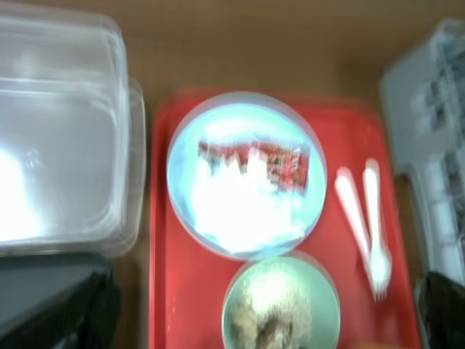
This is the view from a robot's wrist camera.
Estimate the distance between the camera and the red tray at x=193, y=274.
about 0.331 m
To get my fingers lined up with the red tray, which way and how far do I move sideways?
left by 0.081 m
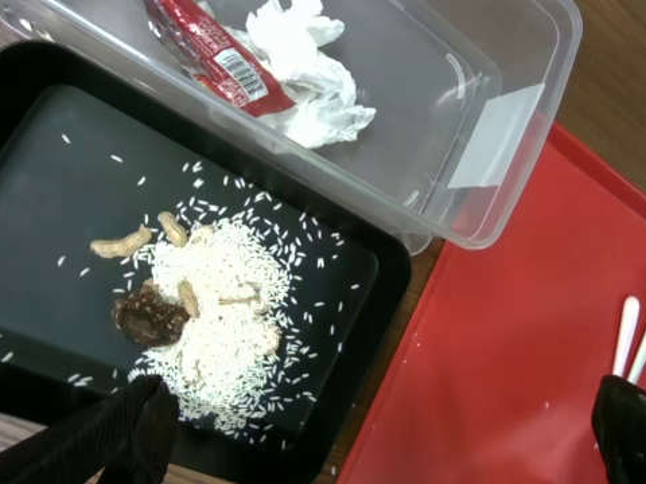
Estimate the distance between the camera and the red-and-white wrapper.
about 0.247 m
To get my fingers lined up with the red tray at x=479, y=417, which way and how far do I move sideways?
right by 0.083 m
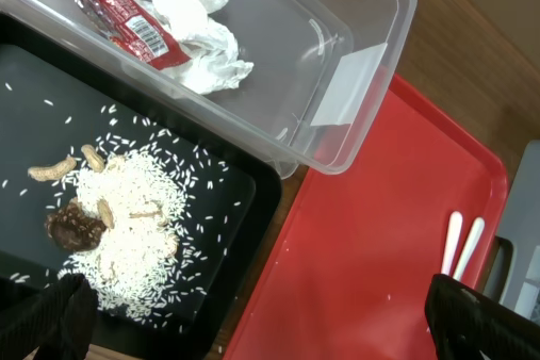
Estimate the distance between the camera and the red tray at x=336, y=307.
about 0.385 m
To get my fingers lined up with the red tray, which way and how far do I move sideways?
right by 0.083 m
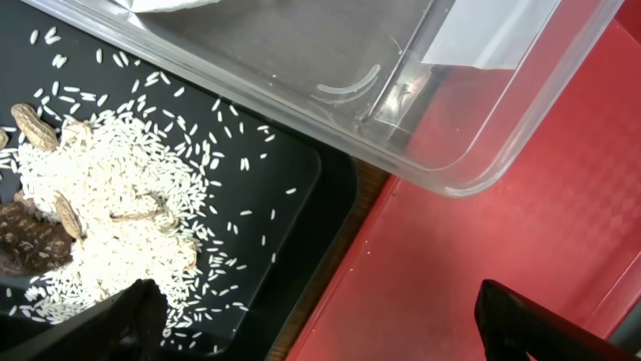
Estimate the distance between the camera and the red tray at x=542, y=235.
about 0.268 m
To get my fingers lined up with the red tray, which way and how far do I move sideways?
right by 0.185 m
